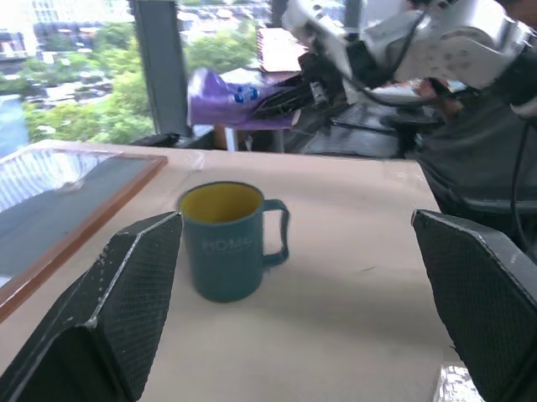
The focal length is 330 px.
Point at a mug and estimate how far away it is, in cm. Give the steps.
Location: (224, 265)
Opposite edges: (228, 182), (249, 294)
Size in the image = √((249 - 228)² + (294 - 182)²) = 114 px
Physical size ≈ 11.7 cm
Distance = focal length · physical size / size in the image = 330 · 11.7 / 114 = 33.9 cm
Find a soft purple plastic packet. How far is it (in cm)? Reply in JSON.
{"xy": [216, 100], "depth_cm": 38.5}
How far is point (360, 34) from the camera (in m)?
0.328
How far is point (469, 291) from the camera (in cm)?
7.3
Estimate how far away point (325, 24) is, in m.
0.320
